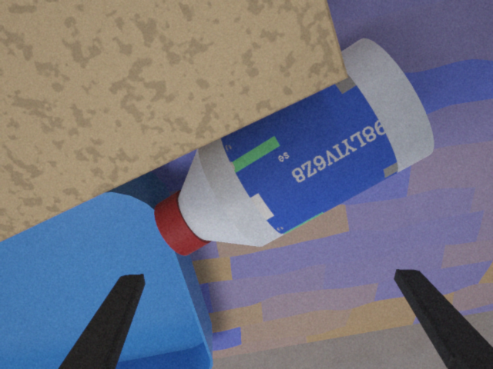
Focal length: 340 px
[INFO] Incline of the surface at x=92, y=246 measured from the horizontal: 0°
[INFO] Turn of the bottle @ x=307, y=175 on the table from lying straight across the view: 32°
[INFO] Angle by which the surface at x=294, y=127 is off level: 50°
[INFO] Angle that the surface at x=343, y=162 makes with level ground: 7°
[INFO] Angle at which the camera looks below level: 58°
